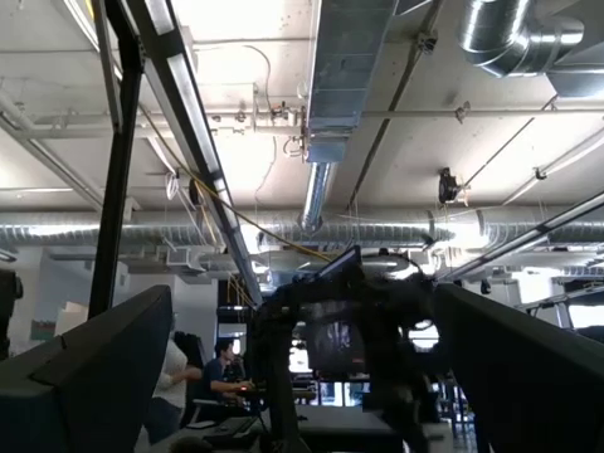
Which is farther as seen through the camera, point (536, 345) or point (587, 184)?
point (587, 184)

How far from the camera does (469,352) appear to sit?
94 mm

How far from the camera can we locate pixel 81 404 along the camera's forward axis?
0.06 metres

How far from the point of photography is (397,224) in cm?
406.4

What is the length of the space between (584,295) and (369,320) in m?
5.43

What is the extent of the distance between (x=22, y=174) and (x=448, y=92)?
11.463 feet

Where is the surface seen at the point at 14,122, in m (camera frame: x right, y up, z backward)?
(-1.943, 0.704, -2.606)

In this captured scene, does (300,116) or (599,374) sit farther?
(300,116)

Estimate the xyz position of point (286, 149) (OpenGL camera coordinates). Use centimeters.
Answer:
(-12.2, 57.0, -303.4)

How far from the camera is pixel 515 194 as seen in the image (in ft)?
12.88

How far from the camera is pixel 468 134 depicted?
3068 millimetres

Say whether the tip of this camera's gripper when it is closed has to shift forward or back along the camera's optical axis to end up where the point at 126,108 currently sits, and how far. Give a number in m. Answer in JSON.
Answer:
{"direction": "forward", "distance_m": 0.743}

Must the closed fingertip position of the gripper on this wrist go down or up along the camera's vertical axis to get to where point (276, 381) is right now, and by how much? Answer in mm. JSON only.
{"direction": "down", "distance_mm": 266}

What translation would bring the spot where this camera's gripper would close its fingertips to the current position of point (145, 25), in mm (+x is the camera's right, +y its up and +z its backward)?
(-511, 672, -1183)

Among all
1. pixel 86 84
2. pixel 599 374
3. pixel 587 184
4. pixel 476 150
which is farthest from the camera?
pixel 587 184

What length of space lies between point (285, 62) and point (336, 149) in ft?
1.97

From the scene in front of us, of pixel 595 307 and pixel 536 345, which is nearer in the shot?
pixel 536 345

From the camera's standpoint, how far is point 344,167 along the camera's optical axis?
352.0 cm

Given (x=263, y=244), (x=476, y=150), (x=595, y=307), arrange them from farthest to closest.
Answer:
(x=595, y=307)
(x=263, y=244)
(x=476, y=150)

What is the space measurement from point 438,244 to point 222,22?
124.28 inches

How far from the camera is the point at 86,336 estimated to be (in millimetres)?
72

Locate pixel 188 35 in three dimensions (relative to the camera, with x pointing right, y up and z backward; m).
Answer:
(-0.604, 1.009, -2.126)

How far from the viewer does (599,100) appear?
8.691 feet

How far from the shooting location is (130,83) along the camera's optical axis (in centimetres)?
87.5

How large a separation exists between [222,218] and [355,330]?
2.75 m

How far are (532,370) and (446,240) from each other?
430.4 centimetres

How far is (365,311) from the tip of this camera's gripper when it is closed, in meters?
0.52
